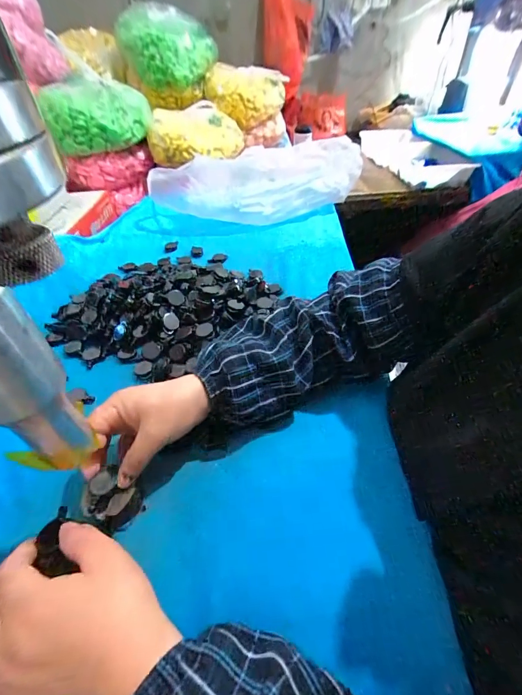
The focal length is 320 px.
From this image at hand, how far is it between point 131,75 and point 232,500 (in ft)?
4.995

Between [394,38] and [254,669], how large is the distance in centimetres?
219.3

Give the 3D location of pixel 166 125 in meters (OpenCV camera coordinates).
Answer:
(-0.269, -0.635, 0.907)

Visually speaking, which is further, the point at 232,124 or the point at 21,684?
the point at 232,124

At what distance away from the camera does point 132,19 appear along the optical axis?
35.17 inches

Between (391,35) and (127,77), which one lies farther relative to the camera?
(391,35)

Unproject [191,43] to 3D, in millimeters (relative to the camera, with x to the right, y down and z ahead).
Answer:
(-219, -963, 1006)

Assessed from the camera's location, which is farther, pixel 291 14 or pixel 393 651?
pixel 291 14

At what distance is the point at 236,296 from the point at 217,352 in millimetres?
191

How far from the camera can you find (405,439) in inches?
11.84

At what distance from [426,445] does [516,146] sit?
137.8 centimetres

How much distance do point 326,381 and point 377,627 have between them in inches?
7.78

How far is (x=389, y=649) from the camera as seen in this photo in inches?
8.38

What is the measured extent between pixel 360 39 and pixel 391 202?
3.372ft

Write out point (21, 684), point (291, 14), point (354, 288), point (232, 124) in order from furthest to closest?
1. point (291, 14)
2. point (232, 124)
3. point (354, 288)
4. point (21, 684)

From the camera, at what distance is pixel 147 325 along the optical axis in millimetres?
447

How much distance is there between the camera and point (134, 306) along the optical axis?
1.509ft

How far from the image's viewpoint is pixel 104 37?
1.072 metres

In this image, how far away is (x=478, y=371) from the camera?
28.1 cm

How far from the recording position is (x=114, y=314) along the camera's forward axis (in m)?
0.460

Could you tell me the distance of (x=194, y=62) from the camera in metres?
1.008

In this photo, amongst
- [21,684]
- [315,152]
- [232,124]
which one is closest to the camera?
[21,684]

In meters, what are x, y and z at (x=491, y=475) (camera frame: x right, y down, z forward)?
(0.190, 0.106, 0.262)
